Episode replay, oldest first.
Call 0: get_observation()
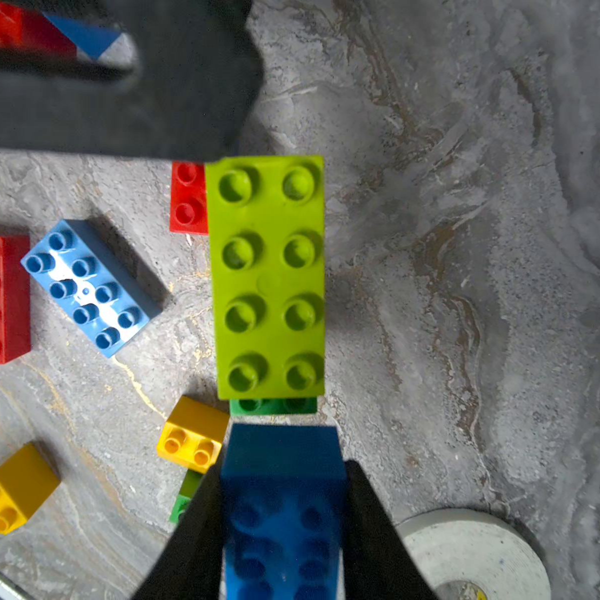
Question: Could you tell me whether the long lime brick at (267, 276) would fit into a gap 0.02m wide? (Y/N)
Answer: N

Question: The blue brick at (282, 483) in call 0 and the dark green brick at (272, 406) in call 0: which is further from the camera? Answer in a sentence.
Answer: It's the dark green brick.

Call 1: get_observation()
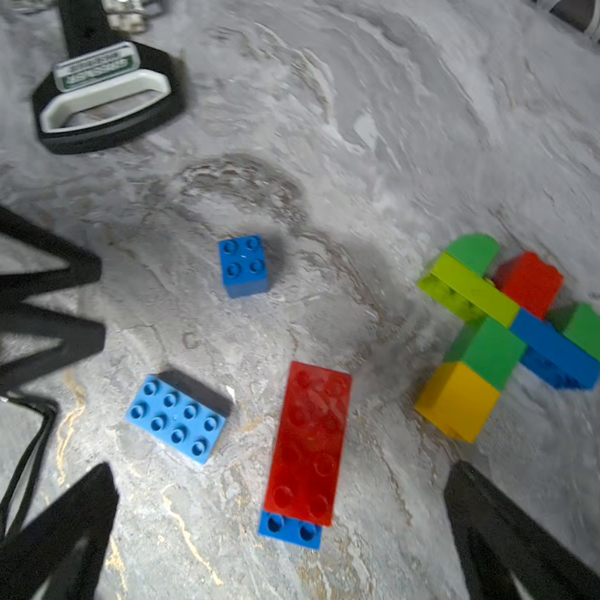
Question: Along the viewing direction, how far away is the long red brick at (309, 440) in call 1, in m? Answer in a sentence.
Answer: Its depth is about 0.157m.

